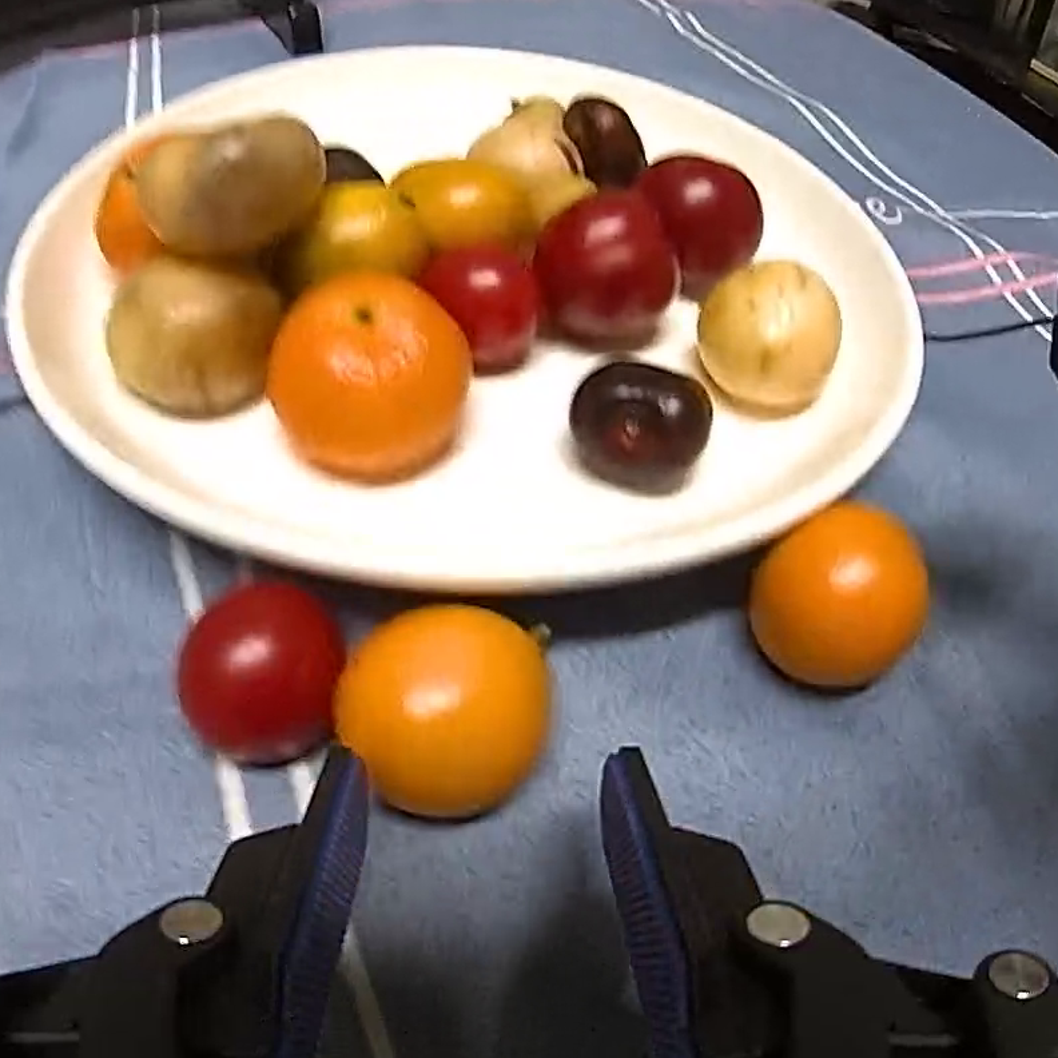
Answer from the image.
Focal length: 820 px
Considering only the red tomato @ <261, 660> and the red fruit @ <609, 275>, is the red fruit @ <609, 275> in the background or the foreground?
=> The background.
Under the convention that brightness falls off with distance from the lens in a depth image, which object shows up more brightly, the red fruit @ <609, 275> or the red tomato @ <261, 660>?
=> The red tomato.
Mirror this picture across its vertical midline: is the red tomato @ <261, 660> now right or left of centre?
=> Right.
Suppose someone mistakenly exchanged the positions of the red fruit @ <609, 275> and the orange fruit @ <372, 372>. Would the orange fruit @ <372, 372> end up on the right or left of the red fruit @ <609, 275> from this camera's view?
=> Right.
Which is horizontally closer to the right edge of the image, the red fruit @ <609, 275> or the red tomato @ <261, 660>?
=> The red fruit.
